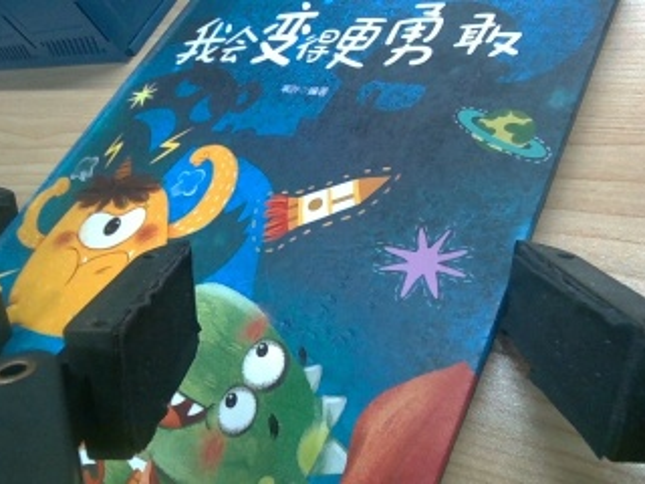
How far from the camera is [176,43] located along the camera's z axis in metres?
0.23

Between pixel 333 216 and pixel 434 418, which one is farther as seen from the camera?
pixel 333 216

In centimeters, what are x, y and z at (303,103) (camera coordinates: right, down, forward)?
(-0.7, -5.3, 16.7)

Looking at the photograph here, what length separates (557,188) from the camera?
12.4 centimetres

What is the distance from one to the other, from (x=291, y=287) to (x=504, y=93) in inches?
3.41

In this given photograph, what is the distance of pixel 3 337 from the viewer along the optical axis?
0.15m

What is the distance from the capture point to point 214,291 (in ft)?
0.45

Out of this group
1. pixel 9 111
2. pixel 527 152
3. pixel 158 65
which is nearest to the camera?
pixel 527 152

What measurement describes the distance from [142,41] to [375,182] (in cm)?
21.2

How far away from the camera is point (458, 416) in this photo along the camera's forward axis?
0.307 feet

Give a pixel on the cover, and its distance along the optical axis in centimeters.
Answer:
(329,251), 12.8 centimeters

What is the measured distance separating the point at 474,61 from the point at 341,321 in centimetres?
9.7

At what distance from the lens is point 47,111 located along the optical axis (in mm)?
273

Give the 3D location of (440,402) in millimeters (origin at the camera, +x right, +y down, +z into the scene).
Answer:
(26, 35, 96)

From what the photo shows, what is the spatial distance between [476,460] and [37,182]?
24.5cm

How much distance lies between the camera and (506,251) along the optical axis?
108mm

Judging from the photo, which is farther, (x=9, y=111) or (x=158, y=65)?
(x=9, y=111)

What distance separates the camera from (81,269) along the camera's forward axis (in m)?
0.17
